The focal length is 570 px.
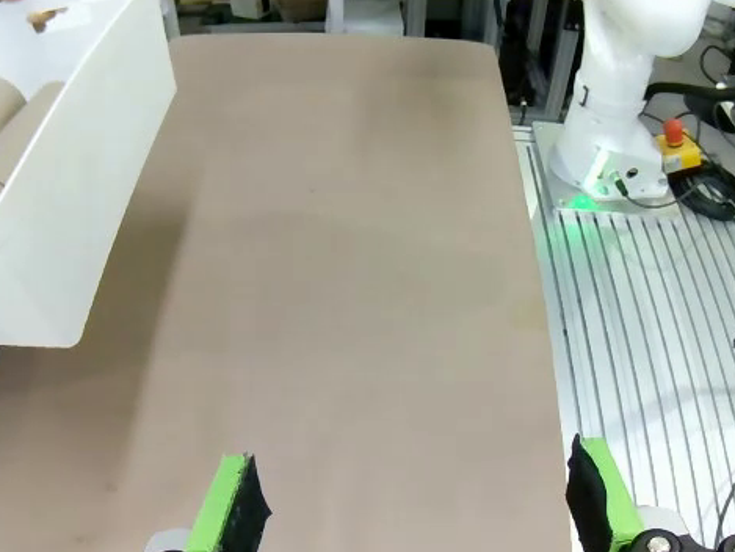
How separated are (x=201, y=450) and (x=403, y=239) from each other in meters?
0.324

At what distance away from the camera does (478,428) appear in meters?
0.501

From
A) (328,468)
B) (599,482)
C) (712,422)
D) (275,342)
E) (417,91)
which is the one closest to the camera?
(599,482)

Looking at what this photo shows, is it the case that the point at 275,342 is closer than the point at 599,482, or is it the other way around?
the point at 599,482

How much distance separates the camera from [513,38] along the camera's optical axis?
242.4cm

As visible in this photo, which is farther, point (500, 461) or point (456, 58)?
point (456, 58)

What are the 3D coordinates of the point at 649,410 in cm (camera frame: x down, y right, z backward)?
(17.1, 36.7, -66.2)

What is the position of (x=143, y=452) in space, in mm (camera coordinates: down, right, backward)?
(161, -205, -476)

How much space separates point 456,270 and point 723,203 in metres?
0.639

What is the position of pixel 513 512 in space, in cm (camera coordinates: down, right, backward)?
(20.2, 12.6, -45.0)

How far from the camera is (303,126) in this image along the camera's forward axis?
31.00 inches

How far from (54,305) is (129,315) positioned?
24.2 centimetres

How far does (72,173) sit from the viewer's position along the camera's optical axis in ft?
1.158

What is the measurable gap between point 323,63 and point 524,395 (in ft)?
2.129

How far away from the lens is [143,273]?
612mm

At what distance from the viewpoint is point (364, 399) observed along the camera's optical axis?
20.45 inches

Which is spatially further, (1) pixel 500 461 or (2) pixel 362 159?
(2) pixel 362 159

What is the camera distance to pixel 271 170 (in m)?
0.725

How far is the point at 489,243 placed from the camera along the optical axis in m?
0.648

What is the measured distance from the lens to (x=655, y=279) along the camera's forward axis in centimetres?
80.2

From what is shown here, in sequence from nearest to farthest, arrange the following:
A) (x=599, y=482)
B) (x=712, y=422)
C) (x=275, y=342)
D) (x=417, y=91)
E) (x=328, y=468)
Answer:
(x=599, y=482) → (x=328, y=468) → (x=275, y=342) → (x=712, y=422) → (x=417, y=91)

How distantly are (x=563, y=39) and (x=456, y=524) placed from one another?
1924 millimetres

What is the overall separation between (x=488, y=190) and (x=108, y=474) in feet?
1.787
